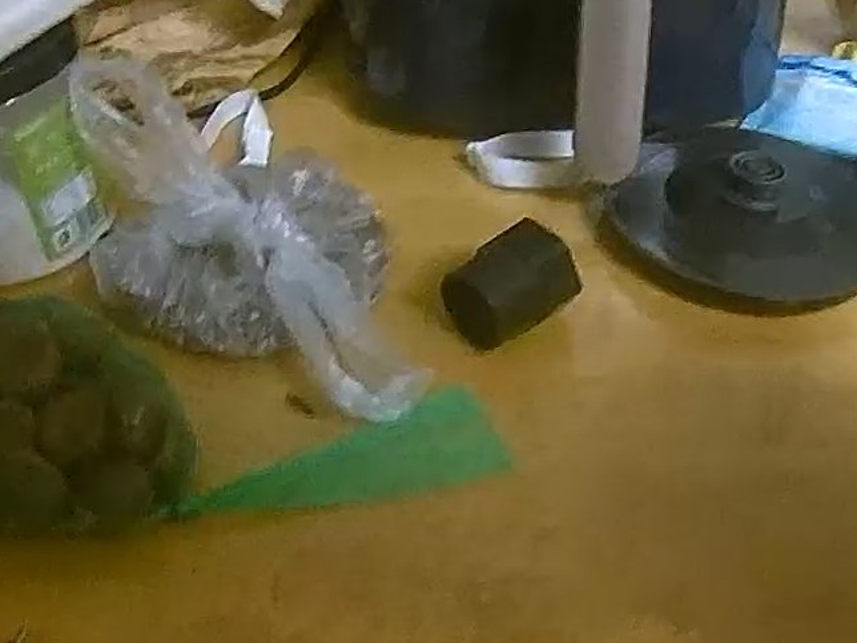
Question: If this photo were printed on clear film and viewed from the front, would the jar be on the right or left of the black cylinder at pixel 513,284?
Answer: Left

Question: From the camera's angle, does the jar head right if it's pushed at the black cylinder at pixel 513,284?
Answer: Yes

